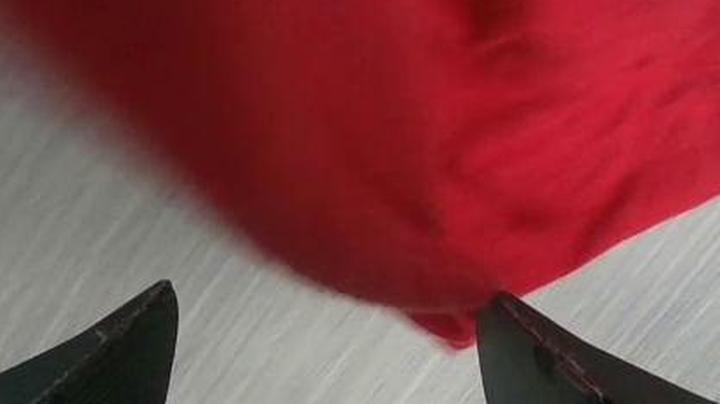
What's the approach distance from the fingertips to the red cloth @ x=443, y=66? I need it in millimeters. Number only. 86
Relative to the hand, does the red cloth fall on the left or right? right
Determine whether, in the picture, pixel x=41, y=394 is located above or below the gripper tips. below
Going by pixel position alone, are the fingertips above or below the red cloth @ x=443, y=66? below
